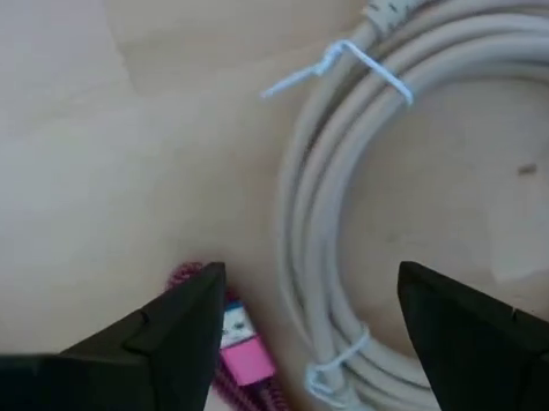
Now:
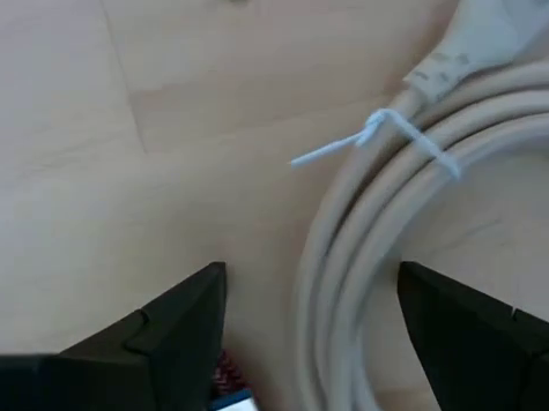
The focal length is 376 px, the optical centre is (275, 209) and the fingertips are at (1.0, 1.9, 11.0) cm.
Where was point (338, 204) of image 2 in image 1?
[304, 130]
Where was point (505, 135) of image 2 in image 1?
[454, 58]
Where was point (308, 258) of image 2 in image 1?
[281, 191]
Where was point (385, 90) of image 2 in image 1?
[348, 26]
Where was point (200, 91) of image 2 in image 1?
[180, 38]
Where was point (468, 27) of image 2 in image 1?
out of view
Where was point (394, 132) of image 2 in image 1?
[353, 62]
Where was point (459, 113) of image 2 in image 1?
[413, 41]
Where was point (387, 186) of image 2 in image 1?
[346, 110]
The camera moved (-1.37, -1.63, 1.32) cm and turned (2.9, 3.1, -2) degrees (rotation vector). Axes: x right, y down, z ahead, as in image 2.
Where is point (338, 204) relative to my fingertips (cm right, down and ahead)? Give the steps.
Same point in image 1: (304, 130)
Lens distortion: small
With the camera's turn undone = (304, 130) rotated by (-2.9, -3.1, 2) degrees = (286, 151)
Shift in y = 151 − 204 = -53 px
Pixels from centre = 151 − 209 = -58 px
Depth = (focal length × move down − pixels from centre × move ahead) ÷ shift = (376 × (-1.63) − (-58) × 1.32) ÷ (-53) = (-612.88 − (-76.56)) ÷ (-53) = -536.32 ÷ (-53) = 10.1 cm
Right of the camera = (x − centre x) × depth ÷ focal length = (338 − 275) × 10.1 ÷ 376 = 1.7 cm
Down from the camera = (y − centre y) × depth ÷ focal length = (204 − 209) × 10.1 ÷ 376 = -0.1 cm
From the fingertips = (right, down, depth) − fingertips = (1.7, -0.1, 10.1) − (1.0, 1.9, 11.0) = (0.7, -2.0, -0.9) cm
Between the fingers? no
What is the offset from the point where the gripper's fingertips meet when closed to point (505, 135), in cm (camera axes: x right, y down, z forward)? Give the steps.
Same point in image 1: (454, 58)
Lens distortion: small
With the camera's turn undone = (454, 58) rotated by (-2.9, -3.1, 2) degrees = (431, 89)
Shift in x = 431 − 505 = -74 px
Pixels from centre = 431 − 275 = 156 px
Depth = (focal length × move right − pixels from centre × move ahead) ÷ shift = (376 × (-1.37) − 156 × 1.32) ÷ (-74) = (-515.12 − 205.92) ÷ (-74) = -721.04 ÷ (-74) = 9.7 cm
Right of the camera = (x − centre x) × depth ÷ focal length = (505 − 275) × 9.7 ÷ 376 = 5.9 cm
Down from the camera = (y − centre y) × depth ÷ focal length = (135 − 209) × 9.7 ÷ 376 = -1.9 cm
From the fingertips = (right, down, depth) − fingertips = (5.9, -1.9, 9.7) − (1.0, 1.9, 11.0) = (4.9, -3.8, -1.3) cm
Between the fingers? no
